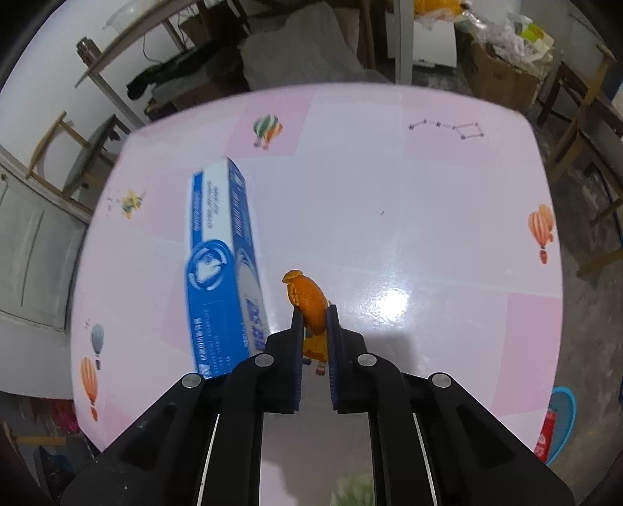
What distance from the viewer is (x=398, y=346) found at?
14.4cm

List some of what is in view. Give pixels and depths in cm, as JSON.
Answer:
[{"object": "orange peel", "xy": [308, 302], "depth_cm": 11.8}, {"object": "blue toothpaste box", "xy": [224, 269], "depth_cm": 15.0}]

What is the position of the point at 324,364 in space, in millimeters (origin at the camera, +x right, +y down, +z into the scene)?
(5, 72, 149)

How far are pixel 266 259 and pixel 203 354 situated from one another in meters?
0.086

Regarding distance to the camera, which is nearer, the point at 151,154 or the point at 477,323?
the point at 477,323

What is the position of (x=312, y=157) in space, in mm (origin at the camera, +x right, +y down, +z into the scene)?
(-5, -91, 207)

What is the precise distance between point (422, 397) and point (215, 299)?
0.131m

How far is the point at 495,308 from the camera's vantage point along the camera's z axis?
0.442ft

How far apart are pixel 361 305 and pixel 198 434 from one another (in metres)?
0.129

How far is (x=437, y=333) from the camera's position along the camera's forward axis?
0.141 metres

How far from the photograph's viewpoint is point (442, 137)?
0.183 metres

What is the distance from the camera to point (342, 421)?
134 mm

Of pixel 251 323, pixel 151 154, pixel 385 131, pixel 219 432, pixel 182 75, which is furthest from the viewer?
pixel 182 75

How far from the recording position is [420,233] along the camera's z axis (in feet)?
0.538

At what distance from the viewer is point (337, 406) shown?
2.47 inches

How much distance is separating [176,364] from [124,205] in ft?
0.846

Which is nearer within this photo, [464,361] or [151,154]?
[464,361]

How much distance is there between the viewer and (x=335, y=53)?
0.772 metres
